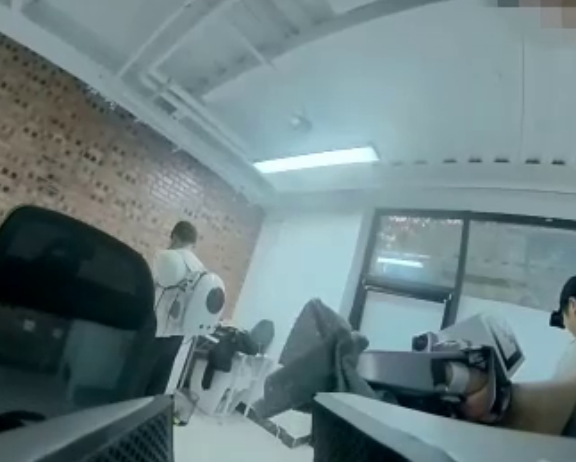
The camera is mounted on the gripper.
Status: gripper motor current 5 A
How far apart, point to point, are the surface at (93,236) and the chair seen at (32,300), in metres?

Around 0.16 meters, point to point.

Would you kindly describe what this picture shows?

It is a tilted view of a workroom with a grey cloth in the foreground, a dark chair back on the left, a white figure standing near a cluttered table, and part of a person at the right edge.

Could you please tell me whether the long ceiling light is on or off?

Switched on

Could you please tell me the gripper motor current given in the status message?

The gripper motor current is 5 A.

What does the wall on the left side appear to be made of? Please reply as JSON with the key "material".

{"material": "brick"}

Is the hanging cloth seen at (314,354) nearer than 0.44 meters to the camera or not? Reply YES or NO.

YES.

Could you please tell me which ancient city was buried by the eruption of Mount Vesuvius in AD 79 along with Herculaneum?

Pompeii

